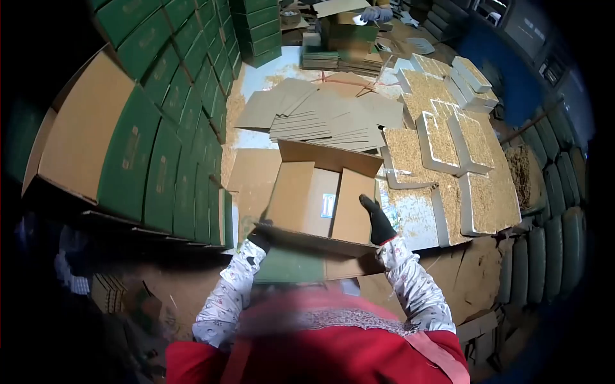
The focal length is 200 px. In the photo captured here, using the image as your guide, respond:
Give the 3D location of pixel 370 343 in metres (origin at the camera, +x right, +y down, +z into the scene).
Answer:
(0.088, 0.201, 0.180)

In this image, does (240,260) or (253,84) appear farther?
(253,84)

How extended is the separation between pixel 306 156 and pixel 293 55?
906 millimetres

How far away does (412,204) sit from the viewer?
68.1cm

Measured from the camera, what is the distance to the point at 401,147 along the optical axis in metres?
0.684

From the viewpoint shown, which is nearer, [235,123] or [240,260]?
[240,260]

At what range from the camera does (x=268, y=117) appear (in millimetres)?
784

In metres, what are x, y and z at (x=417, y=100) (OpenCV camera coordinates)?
(0.581, -0.433, 0.796)

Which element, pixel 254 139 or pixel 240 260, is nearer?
pixel 240 260

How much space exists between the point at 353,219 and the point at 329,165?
0.143 meters

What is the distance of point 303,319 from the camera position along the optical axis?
23.8cm

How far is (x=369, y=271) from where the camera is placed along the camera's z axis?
56.0 cm

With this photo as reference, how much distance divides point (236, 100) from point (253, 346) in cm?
94.2

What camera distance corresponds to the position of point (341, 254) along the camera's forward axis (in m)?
0.484

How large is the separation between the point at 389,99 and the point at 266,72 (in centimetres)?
67.4

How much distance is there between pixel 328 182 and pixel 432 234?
0.524m

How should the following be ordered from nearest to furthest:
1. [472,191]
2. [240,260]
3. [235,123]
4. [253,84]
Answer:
[240,260]
[472,191]
[235,123]
[253,84]

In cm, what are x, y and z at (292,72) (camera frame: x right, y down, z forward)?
(-5.0, -61.9, 94.6)

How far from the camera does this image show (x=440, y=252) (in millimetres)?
1311

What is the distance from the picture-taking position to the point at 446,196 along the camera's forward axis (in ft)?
2.032

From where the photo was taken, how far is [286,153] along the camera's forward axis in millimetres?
484

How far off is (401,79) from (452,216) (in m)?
0.817

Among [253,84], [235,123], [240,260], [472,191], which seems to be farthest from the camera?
[253,84]
